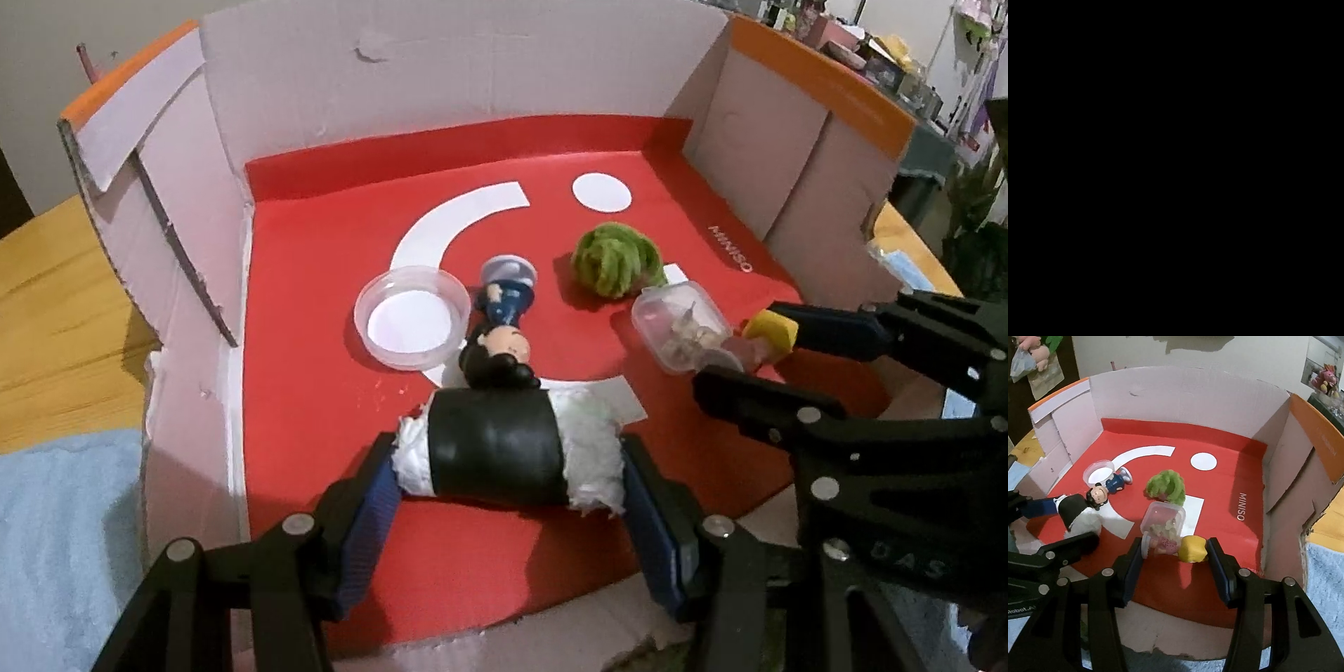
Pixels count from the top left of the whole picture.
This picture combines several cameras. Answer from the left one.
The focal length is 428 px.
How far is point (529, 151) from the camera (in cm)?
22.0
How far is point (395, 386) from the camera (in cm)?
14.1
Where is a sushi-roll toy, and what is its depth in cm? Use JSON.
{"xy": [500, 447], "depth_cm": 10.5}
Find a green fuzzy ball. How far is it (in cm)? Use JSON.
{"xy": [617, 261], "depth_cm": 15.8}
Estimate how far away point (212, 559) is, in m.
0.063
